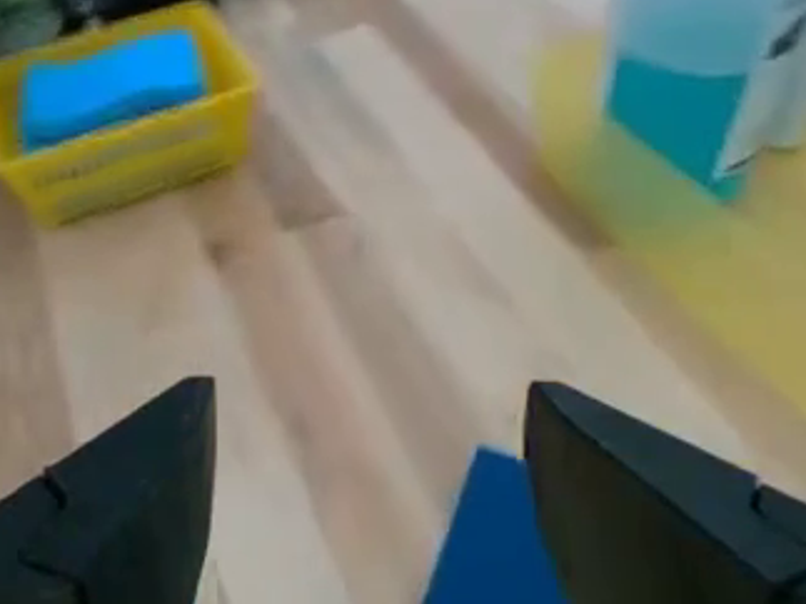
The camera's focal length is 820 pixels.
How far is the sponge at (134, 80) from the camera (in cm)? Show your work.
Physical size ≈ 10.5 cm
Opposite edges: (22, 110), (200, 63)
Size in the image = √((200 − 22)² + (110 − 63)²) = 184 px
Depth = focal length × physical size / size in the image = 820 × 10.5 / 184 = 46.8 cm
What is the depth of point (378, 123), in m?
0.513
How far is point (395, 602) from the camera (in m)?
0.303
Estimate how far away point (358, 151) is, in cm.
49.5
